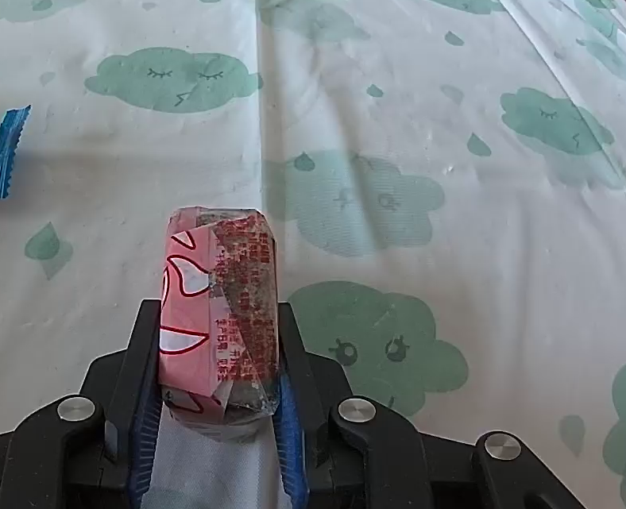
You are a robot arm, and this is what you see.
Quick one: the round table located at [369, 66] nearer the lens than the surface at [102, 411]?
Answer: No.
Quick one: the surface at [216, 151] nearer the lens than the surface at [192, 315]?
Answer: No.
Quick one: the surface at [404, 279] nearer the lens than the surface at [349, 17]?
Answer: Yes.
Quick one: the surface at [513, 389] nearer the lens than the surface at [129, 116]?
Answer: Yes.
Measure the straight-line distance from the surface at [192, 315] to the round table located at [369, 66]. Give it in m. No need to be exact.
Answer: Approximately 0.16m.
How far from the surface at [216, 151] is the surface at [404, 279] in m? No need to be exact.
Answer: Approximately 0.08m.
